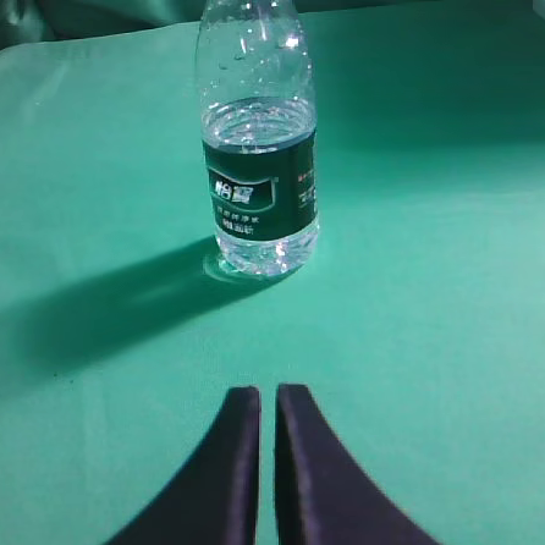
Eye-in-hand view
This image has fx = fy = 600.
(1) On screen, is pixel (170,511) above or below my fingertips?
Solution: below
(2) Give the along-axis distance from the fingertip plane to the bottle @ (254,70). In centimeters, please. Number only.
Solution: 19
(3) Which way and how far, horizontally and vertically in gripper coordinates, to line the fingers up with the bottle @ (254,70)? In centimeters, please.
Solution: left by 1; up by 6
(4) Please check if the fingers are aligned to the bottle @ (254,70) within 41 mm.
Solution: no
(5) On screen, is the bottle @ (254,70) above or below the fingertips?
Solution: above
